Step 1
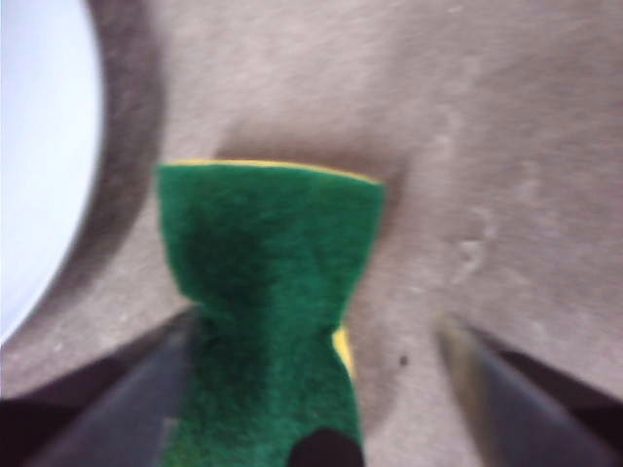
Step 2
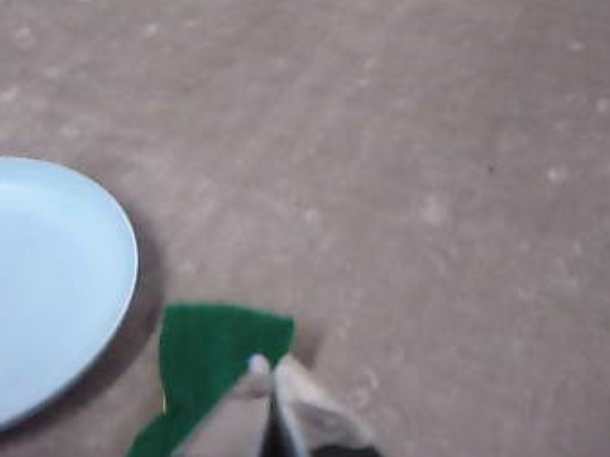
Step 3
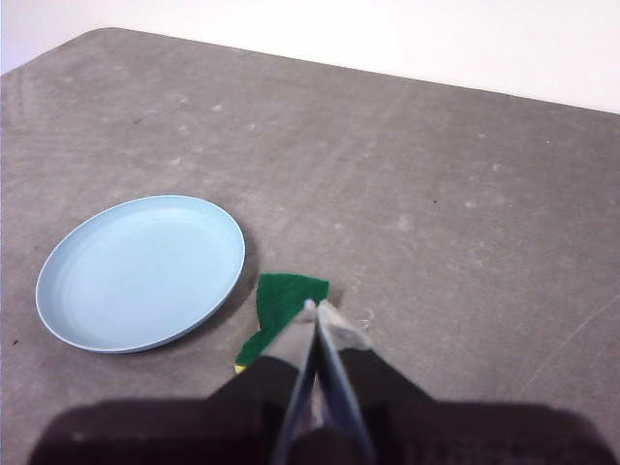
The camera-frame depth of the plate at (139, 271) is 46 centimetres.
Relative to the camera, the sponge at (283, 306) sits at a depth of 39 centimetres.
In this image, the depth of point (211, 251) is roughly 47 centimetres.
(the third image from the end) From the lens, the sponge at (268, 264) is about 13 centimetres away.
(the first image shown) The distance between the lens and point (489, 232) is 16 centimetres.
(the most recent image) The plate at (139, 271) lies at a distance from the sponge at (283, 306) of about 17 centimetres.
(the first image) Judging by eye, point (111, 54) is 16 centimetres from the camera.
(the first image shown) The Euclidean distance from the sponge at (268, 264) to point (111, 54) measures 10 centimetres.
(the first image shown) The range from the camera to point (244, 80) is 16 centimetres.
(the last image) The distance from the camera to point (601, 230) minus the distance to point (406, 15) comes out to -19 centimetres.
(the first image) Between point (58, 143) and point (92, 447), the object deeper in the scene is point (58, 143).
